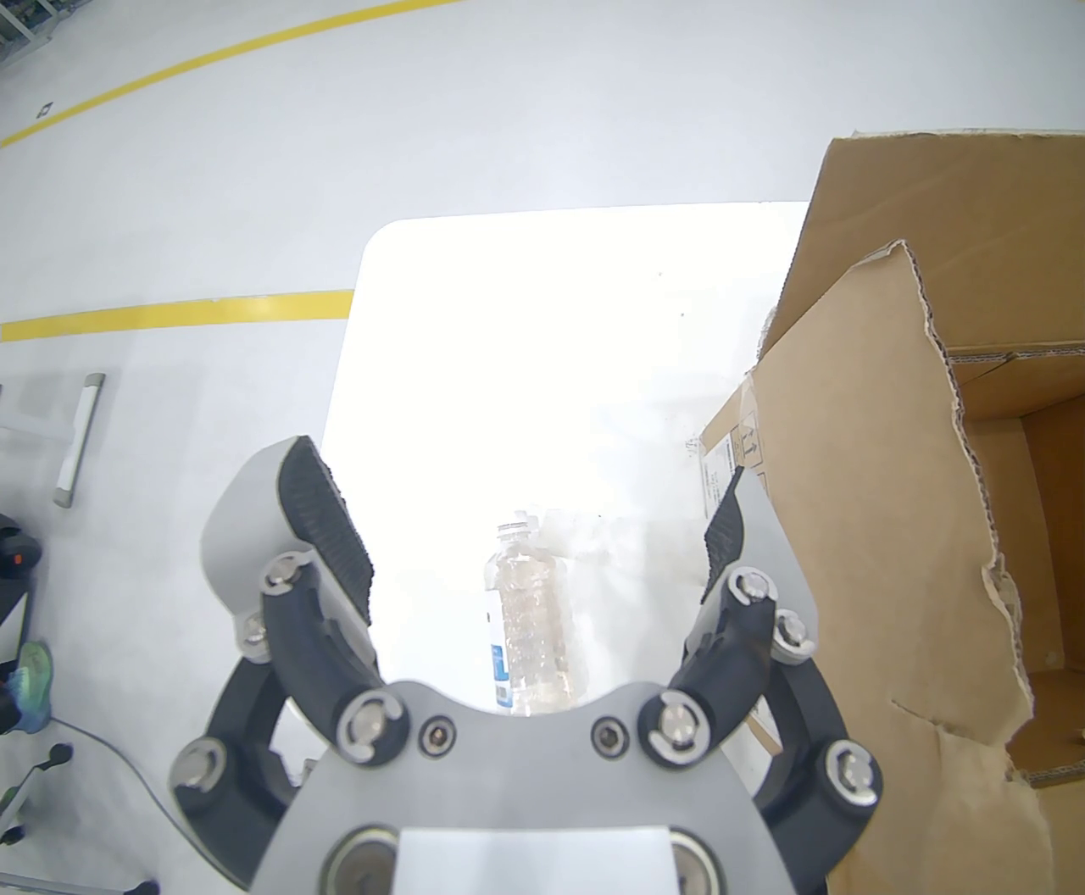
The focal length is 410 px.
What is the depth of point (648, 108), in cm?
122.8
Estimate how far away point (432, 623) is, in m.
0.395
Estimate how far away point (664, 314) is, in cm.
42.6
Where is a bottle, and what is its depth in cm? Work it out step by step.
Position in the image: (532, 679)
Edge pixels: (490, 620), (560, 608)
Apparent size = √((560 − 490)² + (620 − 608)²) = 71 px
Physical size ≈ 6.6 cm
Distance = focal length × physical size / apparent size = 410 × 6.6 / 71 = 38.1 cm
